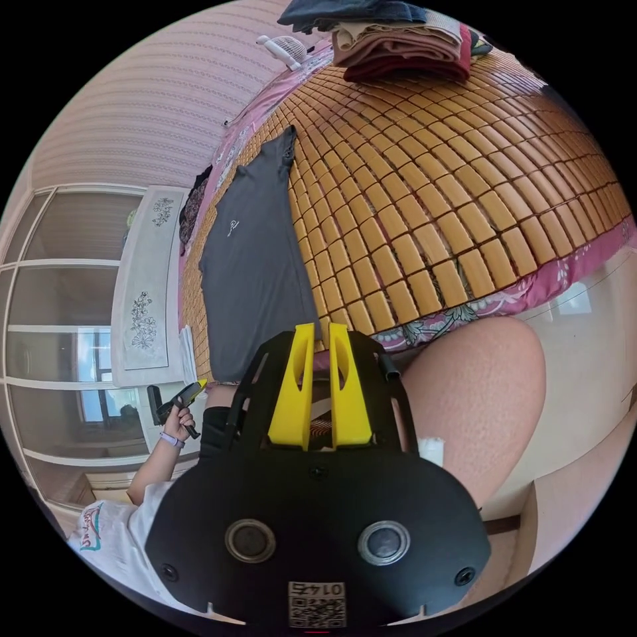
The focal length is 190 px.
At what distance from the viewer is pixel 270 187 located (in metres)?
0.28

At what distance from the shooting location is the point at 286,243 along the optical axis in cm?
23.5

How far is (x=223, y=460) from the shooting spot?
0.04 meters

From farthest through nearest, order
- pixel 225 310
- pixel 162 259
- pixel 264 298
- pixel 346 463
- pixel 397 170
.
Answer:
pixel 162 259
pixel 225 310
pixel 264 298
pixel 397 170
pixel 346 463

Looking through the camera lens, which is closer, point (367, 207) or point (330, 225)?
point (367, 207)

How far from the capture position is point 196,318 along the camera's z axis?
0.62 meters

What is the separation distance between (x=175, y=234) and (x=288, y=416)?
166.0 centimetres

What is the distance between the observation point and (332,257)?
0.19m

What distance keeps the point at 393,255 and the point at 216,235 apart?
1.769ft

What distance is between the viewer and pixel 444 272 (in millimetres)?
119

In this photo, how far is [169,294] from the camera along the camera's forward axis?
99.4 centimetres

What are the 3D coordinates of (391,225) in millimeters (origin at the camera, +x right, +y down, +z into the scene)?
(66, -88, 144)

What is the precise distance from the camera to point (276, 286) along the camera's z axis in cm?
24.7

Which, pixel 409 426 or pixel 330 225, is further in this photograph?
pixel 330 225

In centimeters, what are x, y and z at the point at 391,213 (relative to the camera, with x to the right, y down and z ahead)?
(6.7, -10.1, 14.4)

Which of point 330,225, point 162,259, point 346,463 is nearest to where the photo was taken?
point 346,463

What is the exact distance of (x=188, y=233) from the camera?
0.92 meters

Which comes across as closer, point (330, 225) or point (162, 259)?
point (330, 225)

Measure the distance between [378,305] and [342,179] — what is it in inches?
6.22

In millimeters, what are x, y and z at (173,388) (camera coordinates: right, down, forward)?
(-913, 399, 930)

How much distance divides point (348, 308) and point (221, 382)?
17.36 inches

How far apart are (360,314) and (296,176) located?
23.8 centimetres

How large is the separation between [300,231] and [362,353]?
0.642 ft
